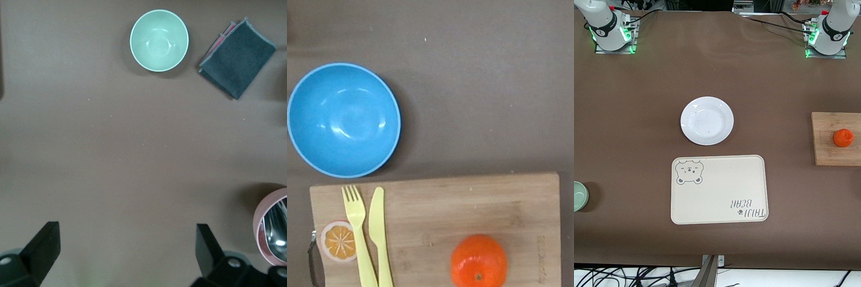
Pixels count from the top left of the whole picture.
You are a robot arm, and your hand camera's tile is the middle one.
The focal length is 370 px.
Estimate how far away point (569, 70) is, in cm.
47.2
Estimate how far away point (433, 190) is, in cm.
48.5
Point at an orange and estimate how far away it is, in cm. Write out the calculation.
Position in the image: (479, 263)
Opposite edges: (451, 266), (506, 266)
Size in the image = 506 - 451 = 55 px
Real size ≈ 6.9 cm
Distance from the camera = focal length · real size / size in the image = 370 · 6.9 / 55 = 46.4 cm
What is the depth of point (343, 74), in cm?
43.8
